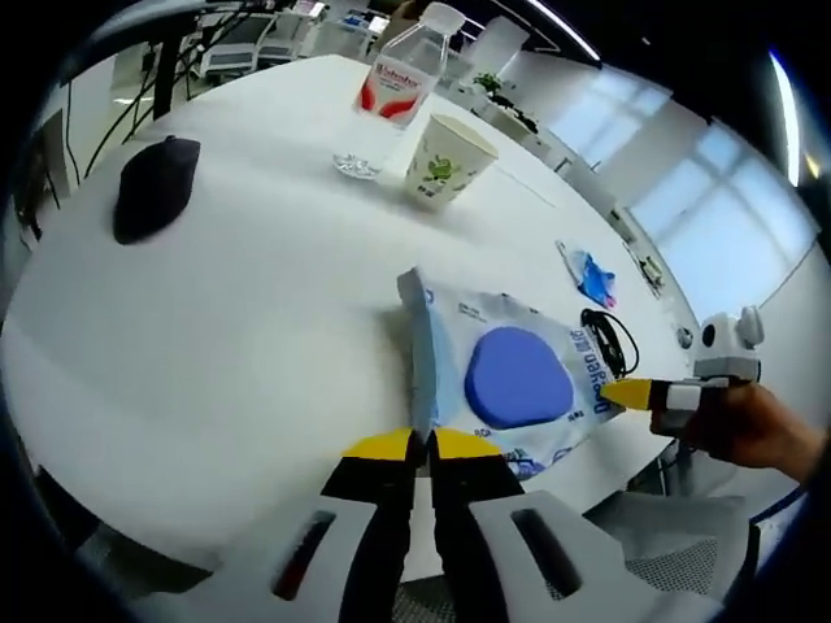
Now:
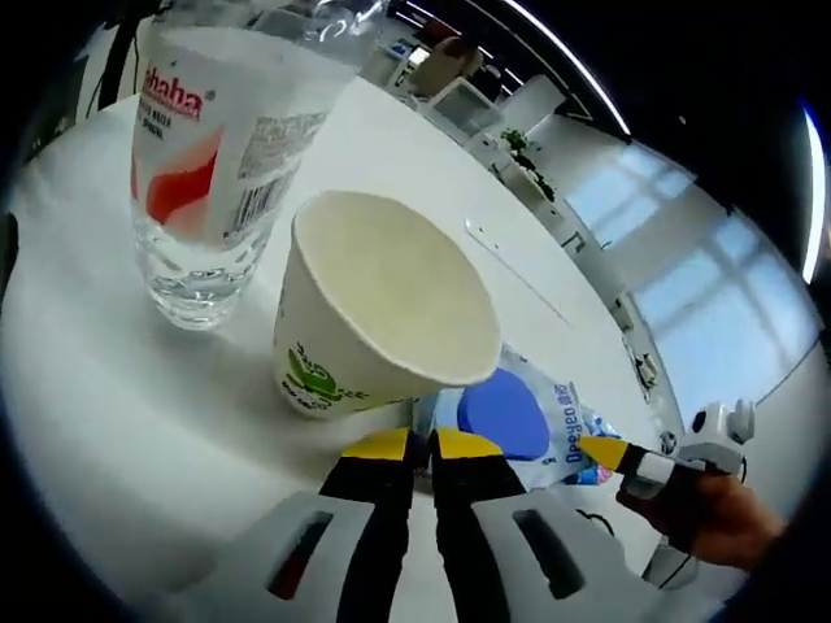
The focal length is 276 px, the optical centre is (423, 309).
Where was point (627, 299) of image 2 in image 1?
[625, 212]
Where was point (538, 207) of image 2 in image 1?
[524, 140]
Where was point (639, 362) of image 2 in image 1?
[643, 263]
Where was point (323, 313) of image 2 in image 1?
[450, 138]
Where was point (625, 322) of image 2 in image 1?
[627, 234]
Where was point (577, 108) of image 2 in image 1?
[542, 42]
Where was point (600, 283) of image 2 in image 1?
[593, 198]
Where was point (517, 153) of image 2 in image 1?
[493, 94]
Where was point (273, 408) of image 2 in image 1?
[411, 206]
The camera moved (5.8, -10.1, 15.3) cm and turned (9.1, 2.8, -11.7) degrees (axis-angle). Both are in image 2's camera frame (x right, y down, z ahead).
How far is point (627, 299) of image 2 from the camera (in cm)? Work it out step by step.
In image 1: (625, 212)
Lens distortion: too large to triangulate
Depth ~ 224.0 cm
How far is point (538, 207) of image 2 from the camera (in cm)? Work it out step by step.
In image 1: (524, 140)
Lens distortion: too large to triangulate
Depth ~ 292.3 cm
